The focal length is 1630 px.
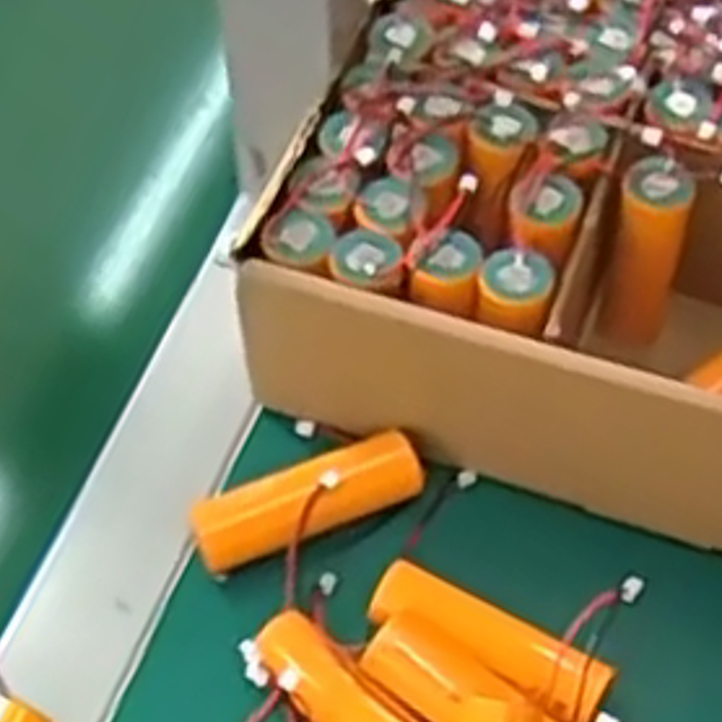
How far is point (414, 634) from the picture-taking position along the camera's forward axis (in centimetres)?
46.0

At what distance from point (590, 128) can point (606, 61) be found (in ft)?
0.11

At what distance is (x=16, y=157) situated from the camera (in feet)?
3.36

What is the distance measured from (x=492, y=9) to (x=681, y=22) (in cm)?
6.1

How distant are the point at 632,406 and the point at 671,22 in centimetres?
14.5

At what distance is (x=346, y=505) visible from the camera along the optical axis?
49.0 centimetres

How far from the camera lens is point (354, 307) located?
0.47 m

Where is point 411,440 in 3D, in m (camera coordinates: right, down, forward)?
(0.016, 0.025, 0.508)

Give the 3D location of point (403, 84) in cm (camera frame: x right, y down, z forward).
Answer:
(1.4, -8.7, 51.5)

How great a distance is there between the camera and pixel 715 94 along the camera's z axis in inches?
20.23

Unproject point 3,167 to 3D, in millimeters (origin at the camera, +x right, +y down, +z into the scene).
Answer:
(-222, -120, 1022)

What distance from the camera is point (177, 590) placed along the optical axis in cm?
48.9

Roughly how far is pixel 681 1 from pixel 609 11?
0.078 ft

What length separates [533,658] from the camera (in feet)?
1.51

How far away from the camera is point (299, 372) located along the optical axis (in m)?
0.51

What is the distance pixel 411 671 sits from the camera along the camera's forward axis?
0.45 meters
